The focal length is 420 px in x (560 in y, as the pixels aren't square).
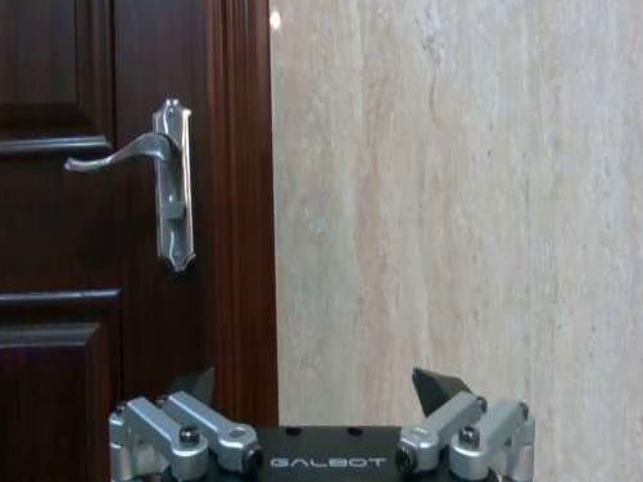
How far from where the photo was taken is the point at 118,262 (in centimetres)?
47.3

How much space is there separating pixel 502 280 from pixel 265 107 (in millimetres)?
255

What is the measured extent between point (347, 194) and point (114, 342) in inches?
12.05

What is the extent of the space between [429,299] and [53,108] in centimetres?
45.1

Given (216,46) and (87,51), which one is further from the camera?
(87,51)

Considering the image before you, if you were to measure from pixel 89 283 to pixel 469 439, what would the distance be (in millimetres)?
464

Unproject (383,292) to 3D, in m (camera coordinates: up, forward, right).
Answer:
(-0.037, 0.400, 0.057)

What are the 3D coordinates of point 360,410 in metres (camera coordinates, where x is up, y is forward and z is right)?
(-0.121, 0.400, 0.036)

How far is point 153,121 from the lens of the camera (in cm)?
46.9

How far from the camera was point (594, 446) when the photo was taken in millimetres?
421

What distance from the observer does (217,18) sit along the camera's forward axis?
1.206ft

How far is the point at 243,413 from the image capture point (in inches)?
14.61

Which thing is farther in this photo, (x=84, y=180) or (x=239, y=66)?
(x=84, y=180)

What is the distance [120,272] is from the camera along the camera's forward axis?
18.65 inches

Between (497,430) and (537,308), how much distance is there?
0.308 metres

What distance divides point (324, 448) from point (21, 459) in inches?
20.25

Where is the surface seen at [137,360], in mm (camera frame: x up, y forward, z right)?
(-106, 478, -218)

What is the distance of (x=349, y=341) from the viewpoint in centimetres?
39.8

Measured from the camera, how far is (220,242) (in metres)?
0.368

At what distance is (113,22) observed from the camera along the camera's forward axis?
470mm
